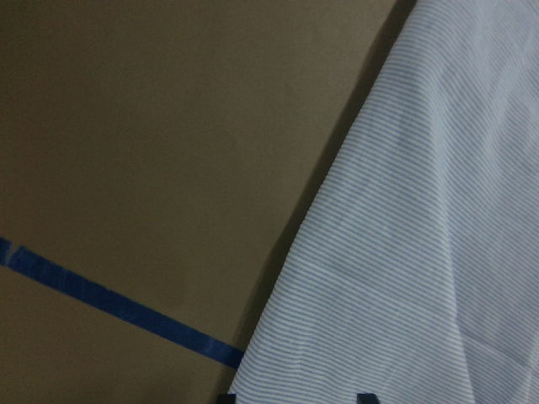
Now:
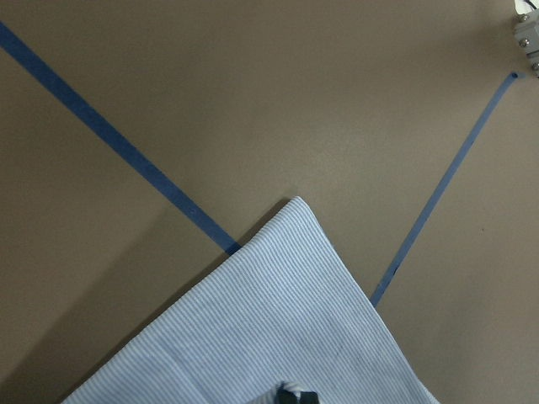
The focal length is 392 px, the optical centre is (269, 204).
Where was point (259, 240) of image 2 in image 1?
out of view
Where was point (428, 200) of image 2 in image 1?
out of view
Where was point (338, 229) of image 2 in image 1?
out of view
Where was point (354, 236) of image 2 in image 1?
out of view
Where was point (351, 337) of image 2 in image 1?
out of view
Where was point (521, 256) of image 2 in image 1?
out of view
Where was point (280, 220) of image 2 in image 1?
out of view
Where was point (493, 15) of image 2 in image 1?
out of view
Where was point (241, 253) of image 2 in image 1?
out of view
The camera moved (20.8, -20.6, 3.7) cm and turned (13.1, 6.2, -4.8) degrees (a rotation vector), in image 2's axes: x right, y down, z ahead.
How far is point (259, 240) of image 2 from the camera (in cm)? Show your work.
Same point in image 1: out of view, so can't triangulate
Estimated depth ≈ 27.1 cm
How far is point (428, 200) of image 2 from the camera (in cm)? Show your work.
Same point in image 1: out of view, so can't triangulate
Estimated depth ≈ 35.7 cm
